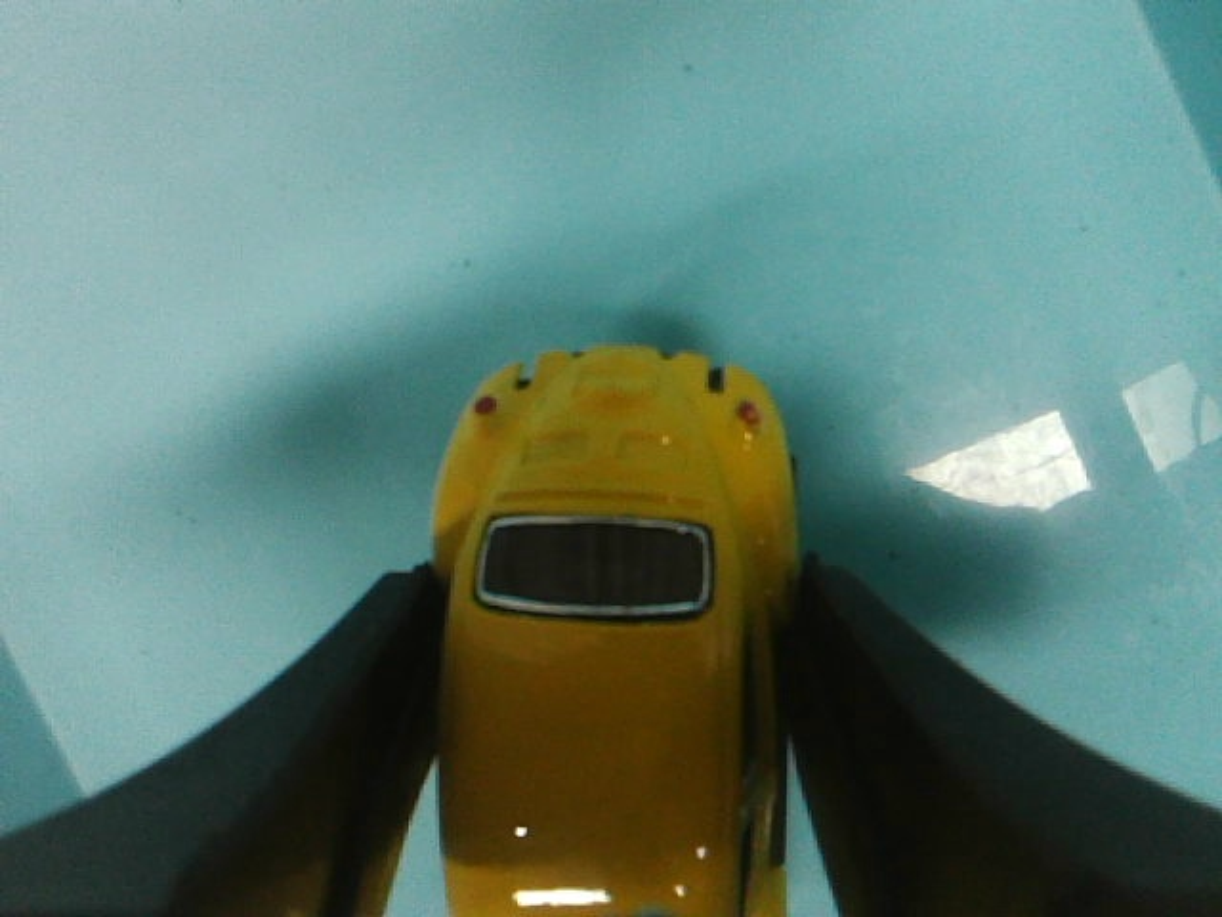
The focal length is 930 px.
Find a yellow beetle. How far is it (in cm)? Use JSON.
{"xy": [617, 533], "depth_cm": 10.5}
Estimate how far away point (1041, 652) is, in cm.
15.0
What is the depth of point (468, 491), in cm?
11.9
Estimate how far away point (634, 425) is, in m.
0.113
